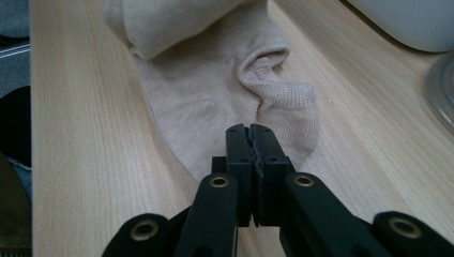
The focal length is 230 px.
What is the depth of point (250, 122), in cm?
11.2
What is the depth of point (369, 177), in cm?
11.1
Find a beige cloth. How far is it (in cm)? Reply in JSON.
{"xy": [207, 45], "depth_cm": 13.7}
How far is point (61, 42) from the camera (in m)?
0.162
